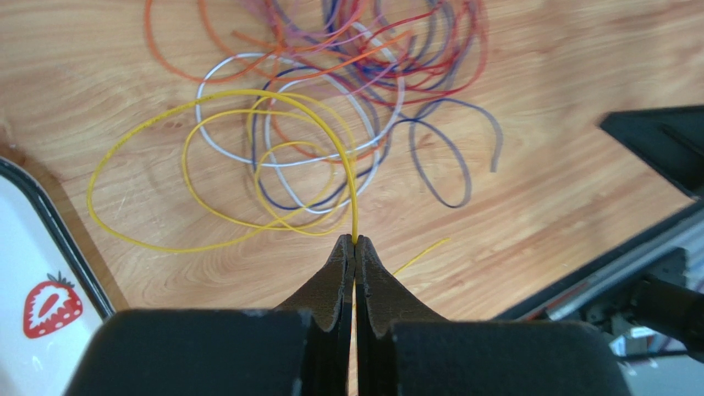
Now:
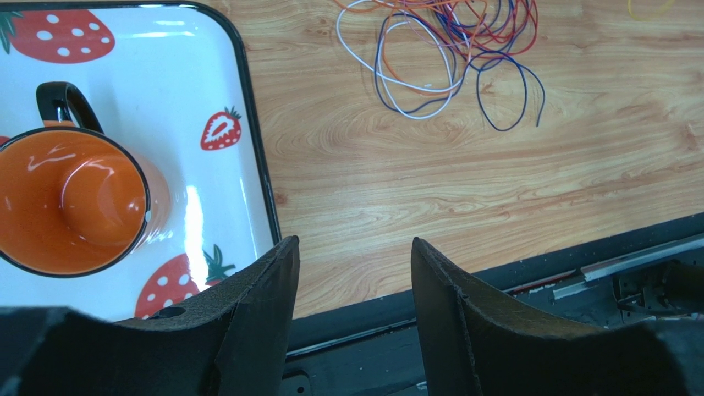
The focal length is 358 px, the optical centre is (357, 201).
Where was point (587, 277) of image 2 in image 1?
[553, 319]
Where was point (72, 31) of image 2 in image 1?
out of view
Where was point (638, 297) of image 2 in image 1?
[606, 326]
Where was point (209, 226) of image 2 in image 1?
out of view
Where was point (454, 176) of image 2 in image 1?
[392, 261]
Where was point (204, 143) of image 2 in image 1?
[31, 329]
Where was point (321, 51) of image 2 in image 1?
[179, 153]
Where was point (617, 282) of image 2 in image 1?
[585, 316]
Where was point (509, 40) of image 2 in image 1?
[450, 67]
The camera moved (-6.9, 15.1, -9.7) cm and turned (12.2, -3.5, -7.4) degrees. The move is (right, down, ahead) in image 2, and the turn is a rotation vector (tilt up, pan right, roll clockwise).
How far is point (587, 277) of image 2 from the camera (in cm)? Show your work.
Match in image 1: (553, 319)
Lens distortion: small
With the camera's turn undone = (553, 319) rotated by (-12.2, 3.5, 7.4) degrees = (582, 449)
Disparity in y = 449 - 277 = 172 px
Pixels from centre = 449 - 201 = 248 px
Depth = (focal length × move down - pixels from centre × move ahead) / disparity = (358 × 15.1 - 248 × (-9.7)) / 172 = (5405.8 - (-2405.6)) / 172 = 7811.4 / 172 = 45.4 cm
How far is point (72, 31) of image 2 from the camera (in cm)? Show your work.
Match in image 1: out of view, so can't triangulate
Estimated depth ≈ 27.7 cm
